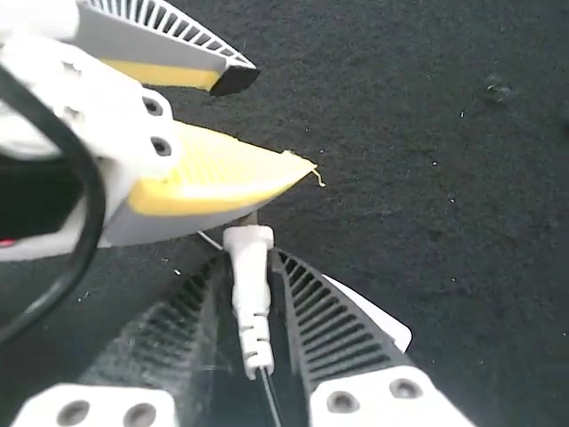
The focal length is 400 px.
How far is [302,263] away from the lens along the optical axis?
4.60 inches

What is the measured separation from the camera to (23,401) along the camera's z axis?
16.3 cm

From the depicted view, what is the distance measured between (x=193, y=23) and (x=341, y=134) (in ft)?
0.410

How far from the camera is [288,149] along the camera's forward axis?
22.7cm

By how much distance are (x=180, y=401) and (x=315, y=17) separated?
0.260 meters

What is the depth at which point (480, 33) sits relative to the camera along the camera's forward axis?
0.935 ft

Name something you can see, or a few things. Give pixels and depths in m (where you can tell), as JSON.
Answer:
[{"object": "white two-prong plug", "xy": [247, 298], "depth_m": 0.114}, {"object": "thin black cord", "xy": [268, 395]}]

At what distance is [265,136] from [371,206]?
71mm

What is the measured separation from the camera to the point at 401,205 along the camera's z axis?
0.221 metres

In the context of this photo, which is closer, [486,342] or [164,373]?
[164,373]

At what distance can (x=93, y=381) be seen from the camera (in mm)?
76

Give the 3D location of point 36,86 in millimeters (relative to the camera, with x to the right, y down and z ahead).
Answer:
(-42, -21, 70)

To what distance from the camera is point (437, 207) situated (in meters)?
0.222

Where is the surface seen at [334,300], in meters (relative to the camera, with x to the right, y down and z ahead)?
(0.014, 0.023, 0.102)

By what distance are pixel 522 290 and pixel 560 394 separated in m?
0.050

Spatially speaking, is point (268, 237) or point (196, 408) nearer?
point (196, 408)

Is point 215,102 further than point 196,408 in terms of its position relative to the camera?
Yes

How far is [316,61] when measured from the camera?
0.256 meters
